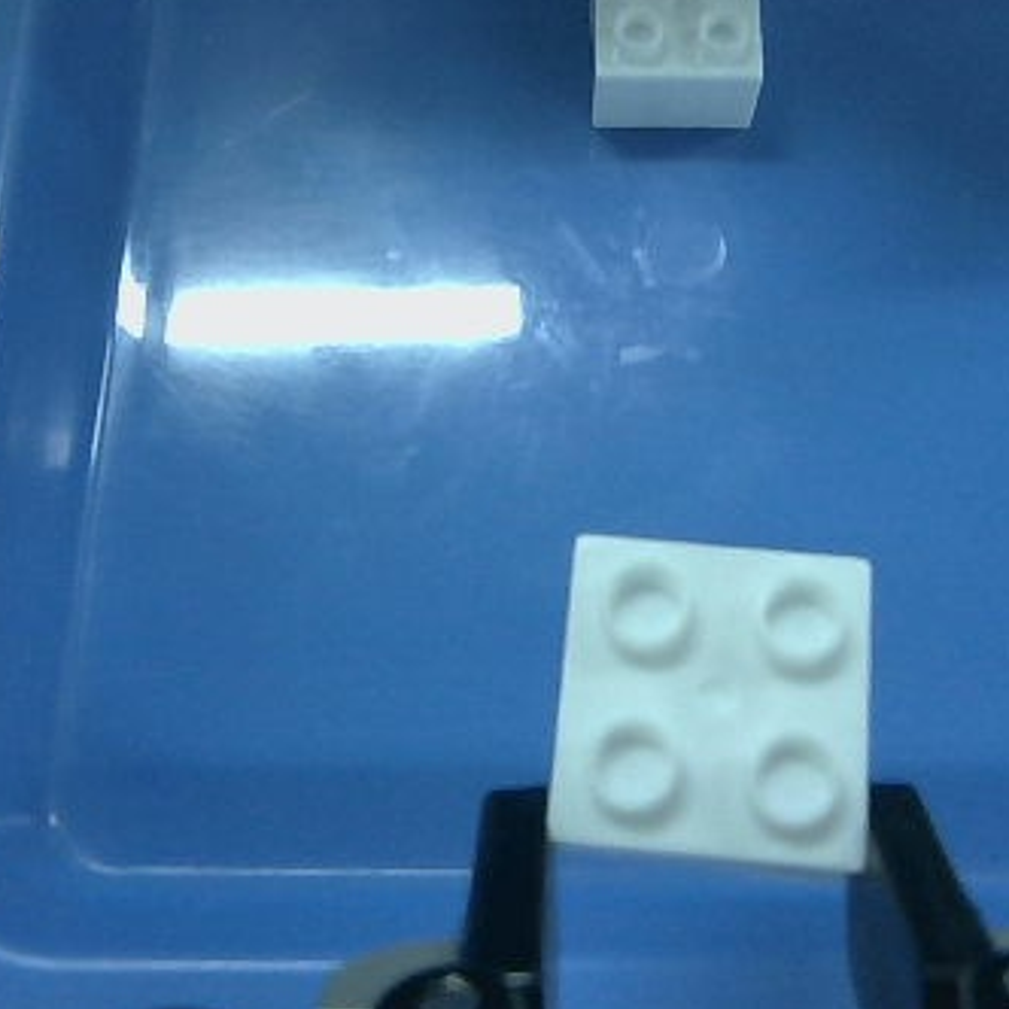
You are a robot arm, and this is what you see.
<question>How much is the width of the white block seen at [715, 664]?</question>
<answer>roughly 1.2 in</answer>
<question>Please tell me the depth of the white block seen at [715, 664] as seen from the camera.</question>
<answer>I'd estimate 5.7 in.</answer>
